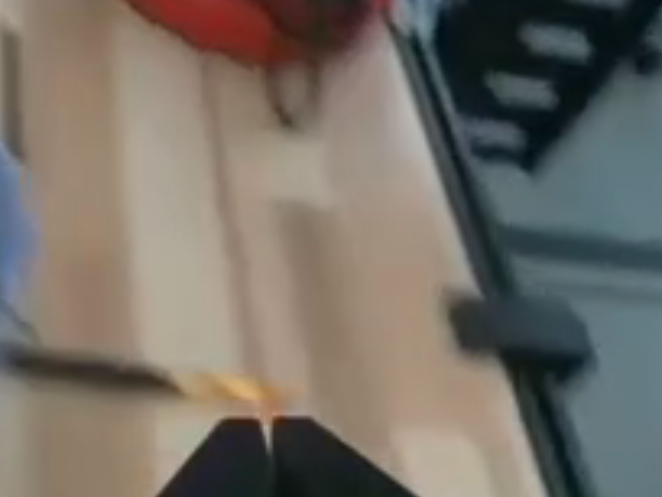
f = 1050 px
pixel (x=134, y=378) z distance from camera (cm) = 34
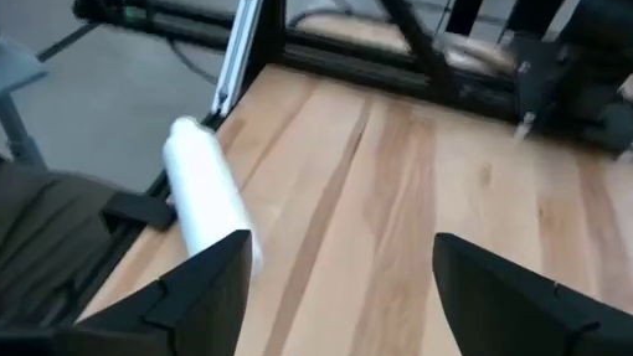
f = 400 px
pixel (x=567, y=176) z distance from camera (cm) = 41
